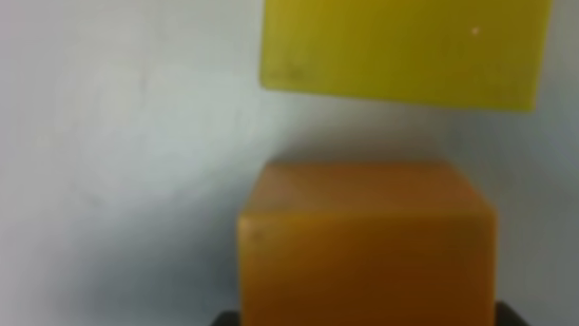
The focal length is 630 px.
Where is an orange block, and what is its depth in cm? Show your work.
Pixel: (367, 266)
Opposite edges: (242, 296), (494, 296)
Size in the image = 494 - 242 = 252 px
Physical size ≈ 4.0 cm
Depth = focal length * physical size / size in the image = 630 * 4.0 / 252 = 10.0 cm
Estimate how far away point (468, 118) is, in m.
0.127
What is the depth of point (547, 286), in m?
0.134
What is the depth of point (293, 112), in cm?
12.7
